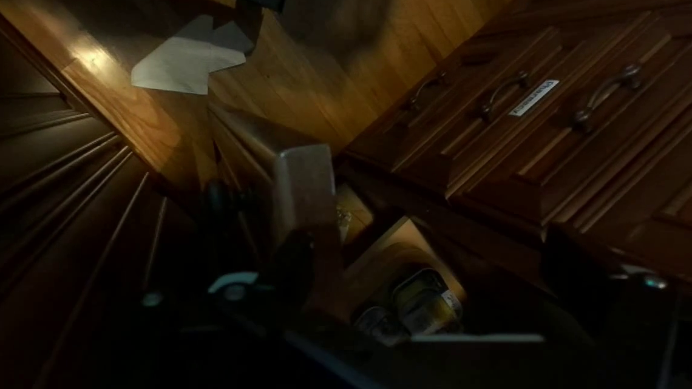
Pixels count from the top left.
- Give the depth of the spot at (244, 39) relative to the camera. Answer in a sentence.
- Its depth is about 954 mm.
- Where in the image do you see a wooden plank floor, and how far from the camera (in mm)?
- (297, 87), 1016 mm
